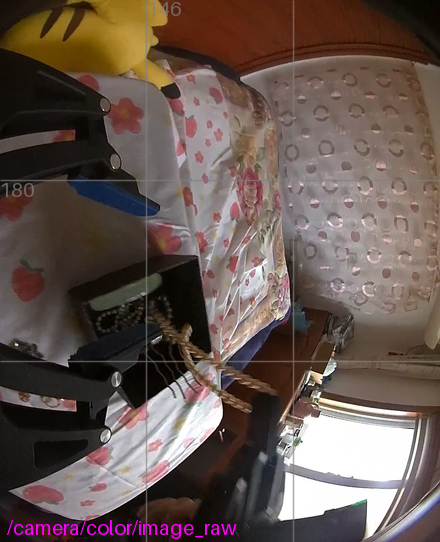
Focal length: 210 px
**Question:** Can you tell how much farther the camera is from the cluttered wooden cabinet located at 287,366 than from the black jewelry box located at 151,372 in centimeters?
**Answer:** about 126.7 cm

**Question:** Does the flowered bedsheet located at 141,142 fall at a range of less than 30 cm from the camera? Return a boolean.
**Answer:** true

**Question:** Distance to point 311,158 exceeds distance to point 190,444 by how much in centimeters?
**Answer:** about 110.0 cm

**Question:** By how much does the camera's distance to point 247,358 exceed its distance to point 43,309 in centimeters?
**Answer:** about 90.0 cm

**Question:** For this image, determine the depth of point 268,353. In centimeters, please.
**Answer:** about 165.3 cm

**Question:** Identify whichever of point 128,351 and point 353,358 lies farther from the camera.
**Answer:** point 353,358

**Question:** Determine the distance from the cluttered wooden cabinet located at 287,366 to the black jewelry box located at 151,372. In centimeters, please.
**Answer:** about 158.9 cm

